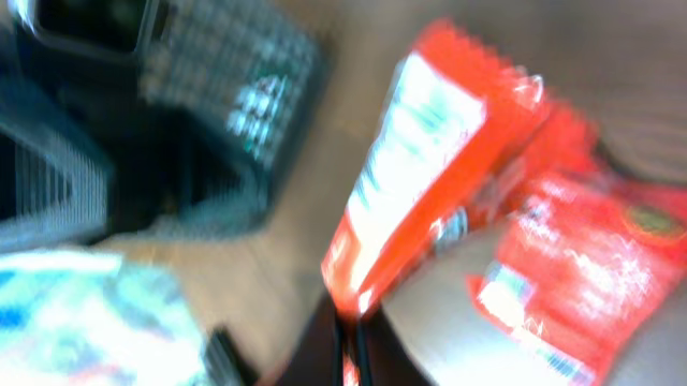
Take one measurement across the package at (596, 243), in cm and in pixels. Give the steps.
Actual size ≈ 13.6 cm
Edges: (533, 354), (632, 182)
Size in pixels = √((632 − 533)² + (354 − 182)²) = 198 px
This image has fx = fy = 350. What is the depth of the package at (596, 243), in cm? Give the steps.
Distance from the camera = focal length × actual size / size in pixels = 350 × 13.6 / 198 = 24.0 cm
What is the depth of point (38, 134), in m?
0.11
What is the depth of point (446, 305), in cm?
32.6
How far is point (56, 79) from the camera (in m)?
0.15
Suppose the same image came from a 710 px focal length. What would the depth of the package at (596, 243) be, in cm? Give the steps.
Distance from the camera = focal length × actual size / size in pixels = 710 × 13.6 / 198 = 48.8 cm
